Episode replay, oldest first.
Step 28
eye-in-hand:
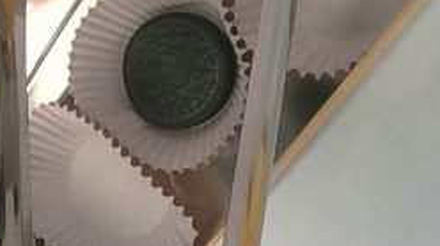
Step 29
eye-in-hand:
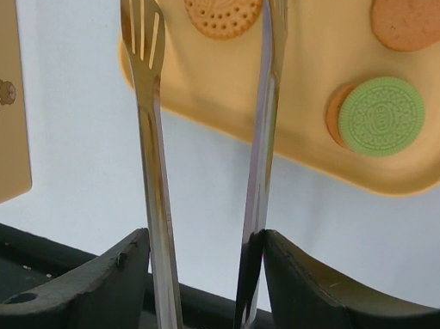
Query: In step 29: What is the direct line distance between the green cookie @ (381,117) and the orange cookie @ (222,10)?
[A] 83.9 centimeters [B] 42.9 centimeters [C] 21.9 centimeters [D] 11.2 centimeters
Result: [D]
